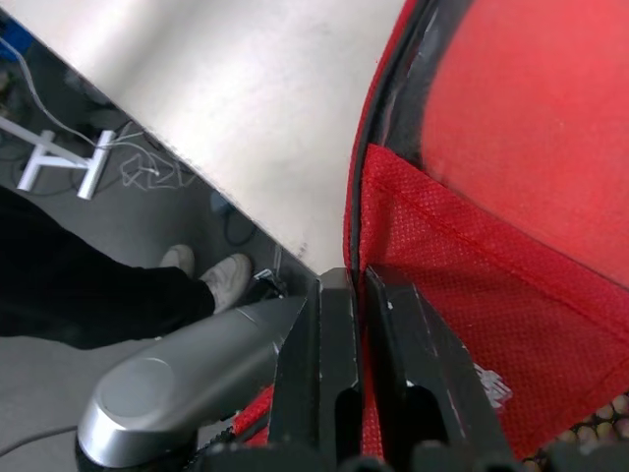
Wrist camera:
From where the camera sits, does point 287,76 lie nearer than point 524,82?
no
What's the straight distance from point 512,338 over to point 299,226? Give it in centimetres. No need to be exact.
The real-world distance between point 512,338 and point 299,226 is approximately 10 cm.
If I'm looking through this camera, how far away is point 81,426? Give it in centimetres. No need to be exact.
Point 81,426 appears at a camera distance of 31 cm.
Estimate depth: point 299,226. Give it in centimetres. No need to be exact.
The depth of point 299,226 is 17 cm.
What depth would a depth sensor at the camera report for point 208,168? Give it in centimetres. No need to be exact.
The depth at point 208,168 is 20 cm.
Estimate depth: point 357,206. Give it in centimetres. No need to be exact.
From the look of it, point 357,206 is 10 cm from the camera.
